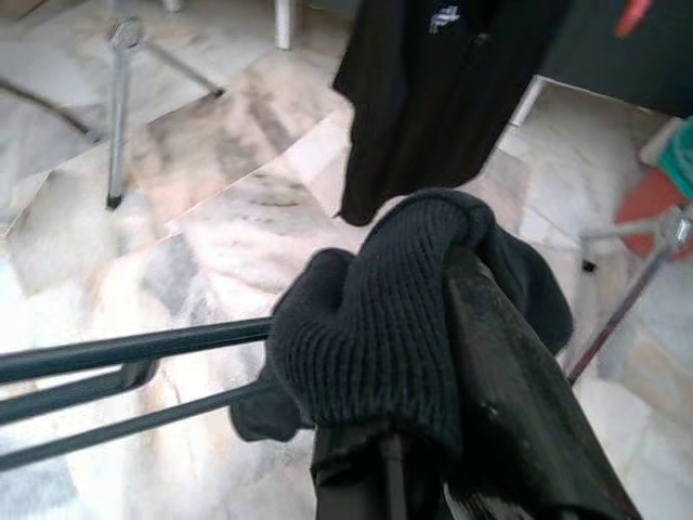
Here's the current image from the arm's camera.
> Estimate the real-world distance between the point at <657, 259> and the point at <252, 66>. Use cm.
109.0 centimeters
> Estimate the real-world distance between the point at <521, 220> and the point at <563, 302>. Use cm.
101.3 centimeters
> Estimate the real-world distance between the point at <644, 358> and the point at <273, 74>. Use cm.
116.1 centimeters
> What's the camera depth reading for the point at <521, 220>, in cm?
106.4 centimeters
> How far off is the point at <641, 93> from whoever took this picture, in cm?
96.9 centimeters
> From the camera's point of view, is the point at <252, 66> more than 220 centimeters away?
no
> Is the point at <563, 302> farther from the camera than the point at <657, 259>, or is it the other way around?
the point at <657, 259>
